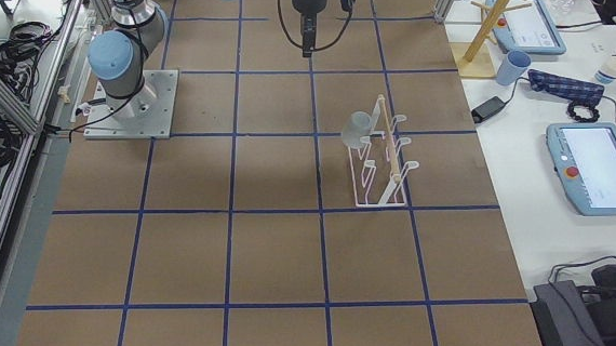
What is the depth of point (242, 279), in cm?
97.4
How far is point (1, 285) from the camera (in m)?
1.758
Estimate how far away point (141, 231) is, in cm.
103.5
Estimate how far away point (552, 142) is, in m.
1.203
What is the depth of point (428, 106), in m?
1.224
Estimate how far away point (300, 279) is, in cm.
97.2
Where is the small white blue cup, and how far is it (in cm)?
(604, 78), 133.1 cm
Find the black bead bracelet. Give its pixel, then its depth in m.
(571, 107), 1.309 m
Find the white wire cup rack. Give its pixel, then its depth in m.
(378, 171), 1.113 m
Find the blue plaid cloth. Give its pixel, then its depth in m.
(565, 89), 1.305 m
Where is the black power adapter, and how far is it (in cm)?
(495, 104), 129.6 cm
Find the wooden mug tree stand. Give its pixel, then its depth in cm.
(476, 58), 140.0 cm
